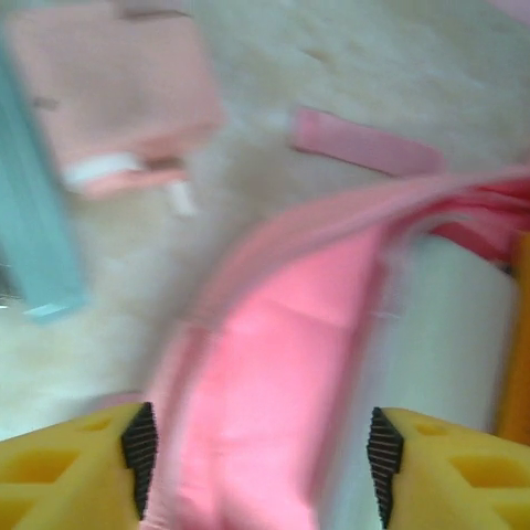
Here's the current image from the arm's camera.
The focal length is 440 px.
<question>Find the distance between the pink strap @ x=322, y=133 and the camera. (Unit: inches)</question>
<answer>Its depth is about 11.1in.</answer>
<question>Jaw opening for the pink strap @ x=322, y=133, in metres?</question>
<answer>About 0.028m.</answer>
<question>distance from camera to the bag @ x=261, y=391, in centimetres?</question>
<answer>Estimated at 22.7cm.</answer>
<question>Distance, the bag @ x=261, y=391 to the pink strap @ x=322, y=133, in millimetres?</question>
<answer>Straight line: 167mm.</answer>
